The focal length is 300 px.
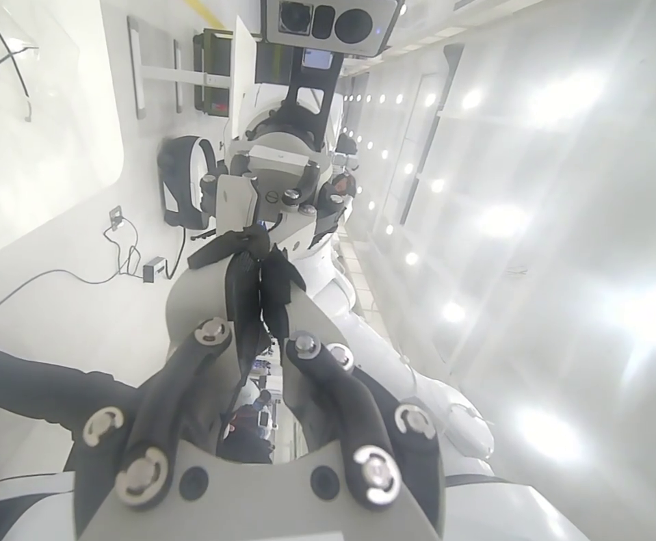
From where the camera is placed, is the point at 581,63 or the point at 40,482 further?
the point at 581,63

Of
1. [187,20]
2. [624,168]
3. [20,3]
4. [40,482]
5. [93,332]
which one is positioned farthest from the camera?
[624,168]

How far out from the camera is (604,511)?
376.7 centimetres

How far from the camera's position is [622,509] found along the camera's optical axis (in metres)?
3.661

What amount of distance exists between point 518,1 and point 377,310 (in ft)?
16.857

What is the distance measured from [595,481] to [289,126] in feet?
16.601

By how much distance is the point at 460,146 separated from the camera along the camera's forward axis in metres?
5.411

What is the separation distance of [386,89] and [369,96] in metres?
0.363

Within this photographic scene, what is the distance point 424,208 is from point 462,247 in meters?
1.047

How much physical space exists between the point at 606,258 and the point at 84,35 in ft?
15.742

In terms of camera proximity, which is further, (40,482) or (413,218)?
(413,218)

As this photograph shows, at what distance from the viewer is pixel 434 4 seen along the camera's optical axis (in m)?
5.712

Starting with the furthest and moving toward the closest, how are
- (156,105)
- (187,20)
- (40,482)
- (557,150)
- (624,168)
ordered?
(557,150) → (624,168) → (187,20) → (156,105) → (40,482)

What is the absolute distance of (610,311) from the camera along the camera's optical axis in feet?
12.610

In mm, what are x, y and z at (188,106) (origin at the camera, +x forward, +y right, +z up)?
(2344, -1175, 1374)

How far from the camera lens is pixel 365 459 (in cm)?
6.4

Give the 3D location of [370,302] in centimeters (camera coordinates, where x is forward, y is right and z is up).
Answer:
(666.5, 78.6, -66.6)

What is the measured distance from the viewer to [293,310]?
107 mm

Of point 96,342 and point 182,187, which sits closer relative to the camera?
point 96,342

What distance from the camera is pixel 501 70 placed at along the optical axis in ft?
16.395

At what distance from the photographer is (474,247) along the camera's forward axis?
202.16 inches

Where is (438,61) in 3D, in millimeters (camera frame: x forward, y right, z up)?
(5914, 1875, 3735)

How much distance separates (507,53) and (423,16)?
191.1cm
